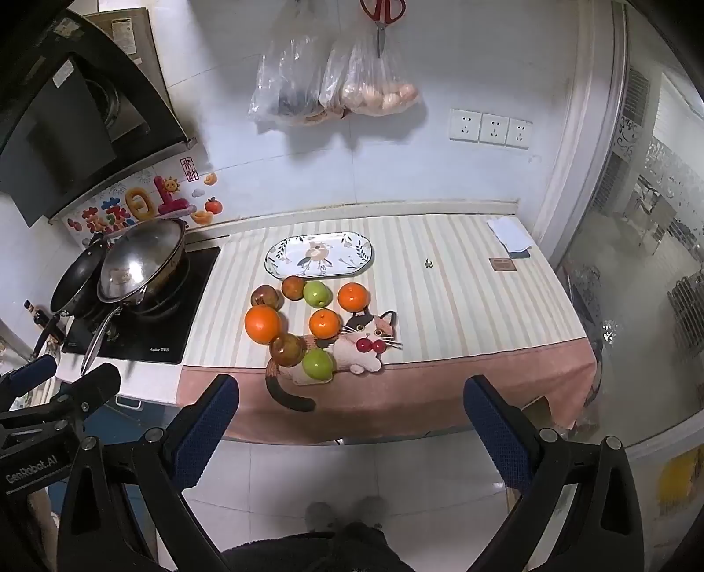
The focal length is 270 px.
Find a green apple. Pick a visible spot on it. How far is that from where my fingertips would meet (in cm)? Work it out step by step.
Where the fingertips would meet: pixel (352, 373), depth: about 12.9 cm
Green apple: pixel (316, 292), depth: about 58.1 cm
Forward = object depth - fingertip depth = 58.1 - 12.9 = 45.2 cm
Right of the fingertips: about -7.3 cm
Down from the fingertips: about -4.9 cm
Distance = sqrt(forward^2 + right^2 + down^2) = sqrt(45.2^2 + (-7.3)^2 + (-4.9)^2) = 46.0 cm
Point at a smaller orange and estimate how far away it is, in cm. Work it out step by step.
Location: (324, 324)
Edges: (309, 324), (340, 324)
Size in pixels = 340 - 309 = 31 px
True size: about 6.4 cm
Depth = focal length * true size / size in pixels = 270 * 6.4 / 31 = 55.7 cm
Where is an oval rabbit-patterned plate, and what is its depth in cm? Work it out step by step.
Location: (328, 255)
Edges: (264, 260), (372, 251)
Size in pixels = sqrt((372 - 264)^2 + (260 - 251)^2) = 108 px
True size: about 28.3 cm
Depth = focal length * true size / size in pixels = 270 * 28.3 / 108 = 70.8 cm
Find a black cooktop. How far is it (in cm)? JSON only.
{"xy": [140, 338], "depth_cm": 58.7}
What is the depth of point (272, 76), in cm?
38.0
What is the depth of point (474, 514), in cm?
82.6
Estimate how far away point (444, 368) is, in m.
0.495
